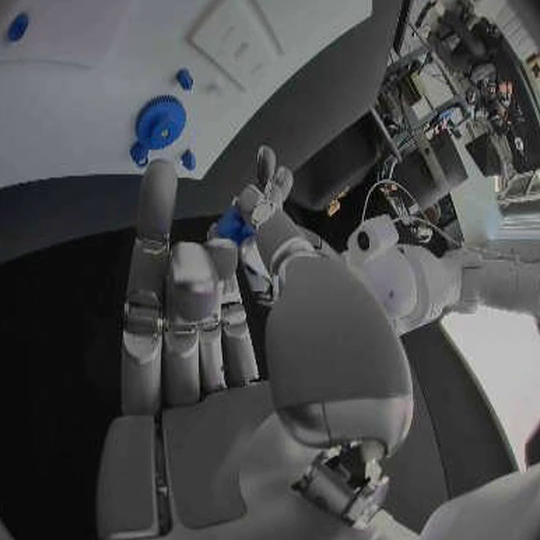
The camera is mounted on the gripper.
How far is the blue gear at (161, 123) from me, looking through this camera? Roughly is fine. Roughly 159 mm from the viewpoint.
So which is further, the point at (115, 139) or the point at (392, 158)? the point at (392, 158)
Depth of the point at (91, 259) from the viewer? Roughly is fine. Roughly 429 mm from the viewpoint.
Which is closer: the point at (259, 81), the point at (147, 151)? The closer one is the point at (147, 151).
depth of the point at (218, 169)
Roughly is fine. 365 mm or so.
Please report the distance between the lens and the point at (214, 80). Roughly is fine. I'd estimate 174 mm.
